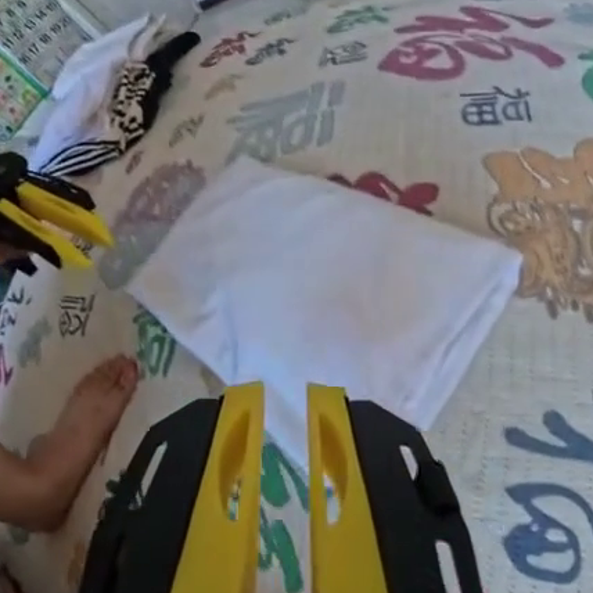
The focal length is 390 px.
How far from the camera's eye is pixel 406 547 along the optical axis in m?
0.061

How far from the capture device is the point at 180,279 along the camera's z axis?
0.388 m

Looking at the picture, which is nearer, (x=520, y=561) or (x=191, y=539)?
(x=191, y=539)

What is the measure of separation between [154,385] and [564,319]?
0.341m

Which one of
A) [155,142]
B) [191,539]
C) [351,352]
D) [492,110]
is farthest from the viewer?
[155,142]

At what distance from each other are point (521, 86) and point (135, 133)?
1.852 feet

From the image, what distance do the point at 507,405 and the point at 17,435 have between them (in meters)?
0.581

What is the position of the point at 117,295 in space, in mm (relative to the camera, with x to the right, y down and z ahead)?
(-214, -8, 444)

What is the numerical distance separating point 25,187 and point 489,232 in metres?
0.396

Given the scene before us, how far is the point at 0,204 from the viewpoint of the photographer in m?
0.295

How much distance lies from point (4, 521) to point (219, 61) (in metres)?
0.762

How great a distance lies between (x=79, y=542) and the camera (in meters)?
0.309

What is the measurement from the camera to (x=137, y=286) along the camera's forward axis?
42.2 cm

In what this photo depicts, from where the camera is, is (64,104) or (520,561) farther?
(64,104)

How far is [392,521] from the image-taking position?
6.7 centimetres

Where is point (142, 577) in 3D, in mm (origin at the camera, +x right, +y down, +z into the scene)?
(-28, 48, 53)

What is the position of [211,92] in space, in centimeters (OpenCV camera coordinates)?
(-12.7, -32.7, 58.3)

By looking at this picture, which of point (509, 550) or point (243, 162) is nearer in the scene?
point (509, 550)

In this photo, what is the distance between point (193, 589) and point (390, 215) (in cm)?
30.2

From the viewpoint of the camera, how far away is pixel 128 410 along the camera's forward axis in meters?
0.357

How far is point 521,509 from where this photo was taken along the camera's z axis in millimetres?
176

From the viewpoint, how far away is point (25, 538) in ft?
1.170

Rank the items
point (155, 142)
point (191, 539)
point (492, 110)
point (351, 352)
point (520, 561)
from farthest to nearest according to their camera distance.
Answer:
point (155, 142)
point (492, 110)
point (351, 352)
point (520, 561)
point (191, 539)
